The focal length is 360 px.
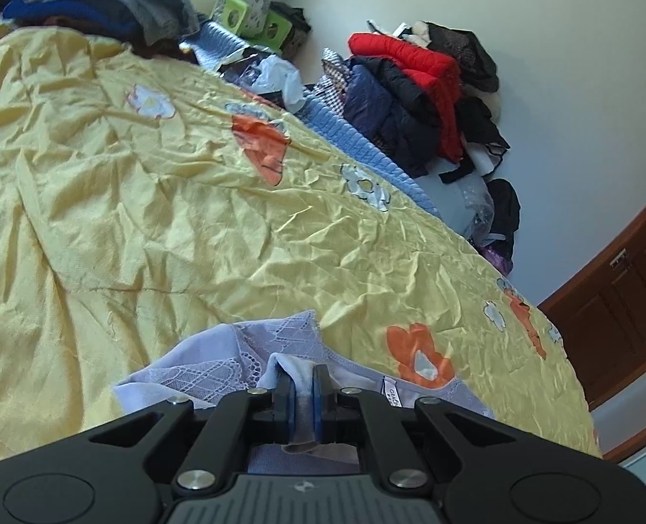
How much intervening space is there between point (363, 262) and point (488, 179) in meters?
1.760

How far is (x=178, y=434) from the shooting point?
0.074m

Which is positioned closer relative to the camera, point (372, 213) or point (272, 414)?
point (272, 414)

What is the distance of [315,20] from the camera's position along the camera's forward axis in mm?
2102

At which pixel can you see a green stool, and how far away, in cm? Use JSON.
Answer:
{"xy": [232, 18], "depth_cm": 150.3}

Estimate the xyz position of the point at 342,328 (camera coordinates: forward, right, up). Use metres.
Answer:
(0.279, 0.015, -0.052)

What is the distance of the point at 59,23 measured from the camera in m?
0.320

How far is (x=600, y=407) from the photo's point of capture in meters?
1.784

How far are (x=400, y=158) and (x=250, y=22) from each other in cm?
115.9

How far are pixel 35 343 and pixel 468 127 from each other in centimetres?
167.9

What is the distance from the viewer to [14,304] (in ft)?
0.449

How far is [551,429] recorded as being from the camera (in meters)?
0.417

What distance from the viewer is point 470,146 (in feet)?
4.986

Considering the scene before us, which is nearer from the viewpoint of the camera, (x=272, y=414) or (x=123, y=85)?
(x=272, y=414)

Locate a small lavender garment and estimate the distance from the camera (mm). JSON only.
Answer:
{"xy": [229, 356], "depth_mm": 188}

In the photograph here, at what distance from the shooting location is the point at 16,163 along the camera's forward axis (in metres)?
0.183

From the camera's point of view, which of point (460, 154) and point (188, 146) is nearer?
point (188, 146)

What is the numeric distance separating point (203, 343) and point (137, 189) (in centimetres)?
13.9

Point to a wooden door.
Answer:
(636, 294)

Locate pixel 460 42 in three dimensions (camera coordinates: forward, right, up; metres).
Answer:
(1.345, 0.633, 1.007)

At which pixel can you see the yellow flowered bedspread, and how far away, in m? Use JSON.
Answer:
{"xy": [162, 207], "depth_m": 0.250}
